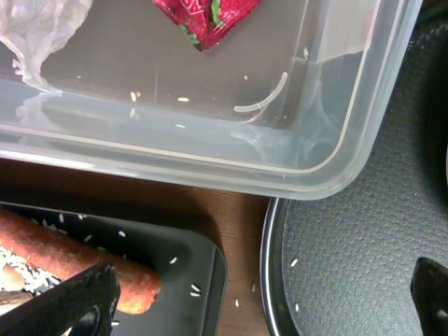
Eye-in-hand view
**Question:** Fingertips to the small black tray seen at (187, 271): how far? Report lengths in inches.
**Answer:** approximately 5.3 in

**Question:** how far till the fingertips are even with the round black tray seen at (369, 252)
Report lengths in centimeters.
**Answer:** approximately 9.8 cm

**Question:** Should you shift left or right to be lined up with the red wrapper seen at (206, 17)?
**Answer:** left

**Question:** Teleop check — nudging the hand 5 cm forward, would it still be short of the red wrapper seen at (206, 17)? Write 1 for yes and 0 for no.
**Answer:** 1

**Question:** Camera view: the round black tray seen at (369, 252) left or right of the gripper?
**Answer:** right

